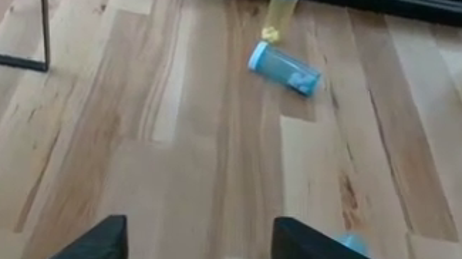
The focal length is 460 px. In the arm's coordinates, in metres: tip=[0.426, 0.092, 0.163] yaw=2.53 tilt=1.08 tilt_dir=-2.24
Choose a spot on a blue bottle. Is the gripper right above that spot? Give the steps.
Blue bottle: pixel (272, 63)
Going straight down, the gripper lands: below the image
Error right in the image ≈ 0.101 m
Error up in the image ≈ 0.286 m
Image right, in the arm's axes = (cos(yaw), sin(yaw)) = (cos(2.53), sin(2.53)) = (-0.819, 0.574)
Image up, in the arm's axes = (-sin(yaw), cos(yaw)) = (-0.574, -0.819)
Move = error right · image right + error up · image up = 0.101 · (-0.819, 0.574) + 0.286 · (-0.574, -0.819) = (-0.247, -0.176) m
Target = tip + move = (0.426, 0.092) + (-0.247, -0.176) = (0.179, -0.084) m
Distance to move = √((-0.247)² + (-0.176)²) = 0.303 m
Lined up (within 0.02 m)? 0.303 ≥ 0.02, so no
